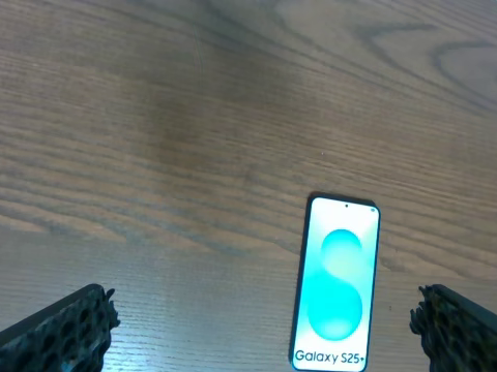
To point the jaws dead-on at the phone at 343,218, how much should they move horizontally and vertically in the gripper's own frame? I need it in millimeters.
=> right: 78, then down: 95
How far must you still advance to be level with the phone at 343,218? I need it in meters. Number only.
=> 0.20
